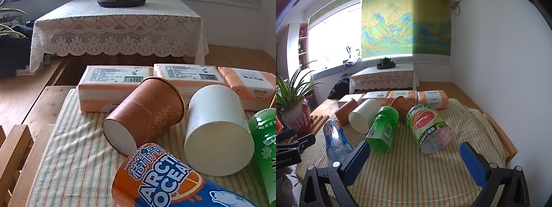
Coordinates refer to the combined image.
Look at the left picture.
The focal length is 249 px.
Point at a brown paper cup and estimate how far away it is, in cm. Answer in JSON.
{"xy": [144, 115], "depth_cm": 27.5}
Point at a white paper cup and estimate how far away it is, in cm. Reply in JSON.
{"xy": [217, 131], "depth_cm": 24.3}
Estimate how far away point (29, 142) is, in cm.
37.6
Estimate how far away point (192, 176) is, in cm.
19.2
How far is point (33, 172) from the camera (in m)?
0.293
